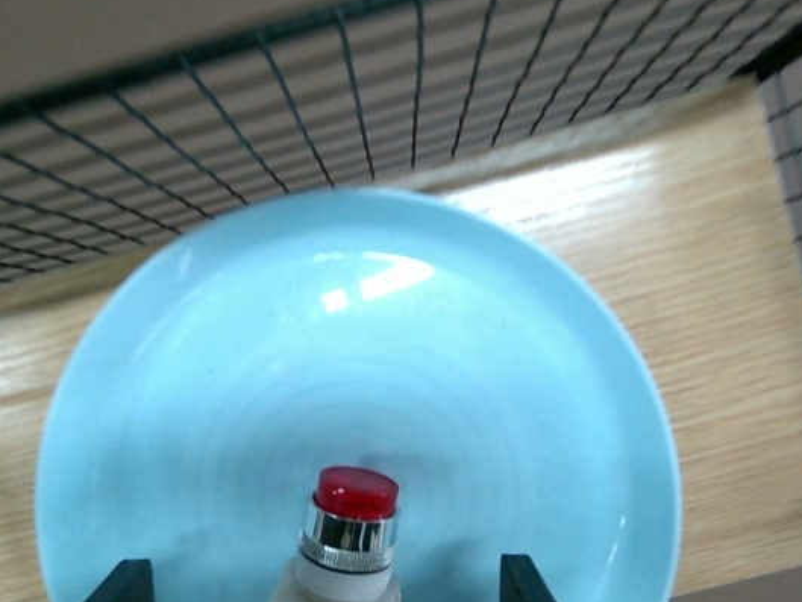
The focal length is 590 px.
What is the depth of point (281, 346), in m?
0.185
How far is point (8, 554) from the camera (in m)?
0.196
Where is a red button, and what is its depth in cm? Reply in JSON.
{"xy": [355, 495], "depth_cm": 16.5}
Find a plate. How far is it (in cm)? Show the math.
Position in the image: (484, 372)
Endpoints: (41, 447), (673, 447)
Span in the image = 673 - 41 = 632 px
Physical span ≈ 18.8 cm
Distance = focal length × physical span / span in the image = 590 × 18.8 / 632 = 17.6 cm
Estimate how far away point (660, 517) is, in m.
0.181
